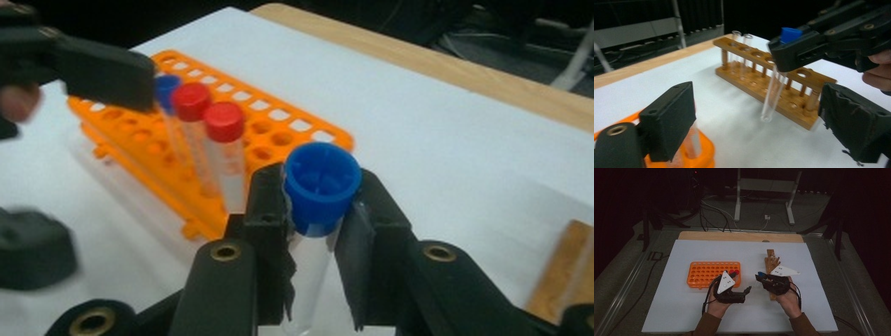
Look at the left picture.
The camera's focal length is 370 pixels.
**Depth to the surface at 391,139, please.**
Looking through the camera, the surface at 391,139 is about 13.7 inches away.

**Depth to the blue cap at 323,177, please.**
Looking through the camera, the blue cap at 323,177 is about 3.6 inches away.

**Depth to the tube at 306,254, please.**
Looking through the camera, the tube at 306,254 is about 3.8 inches away.

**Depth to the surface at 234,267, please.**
Looking through the camera, the surface at 234,267 is about 2.6 inches away.

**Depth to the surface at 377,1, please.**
Looking through the camera, the surface at 377,1 is about 58.2 inches away.

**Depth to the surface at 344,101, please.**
Looking through the camera, the surface at 344,101 is about 15.6 inches away.

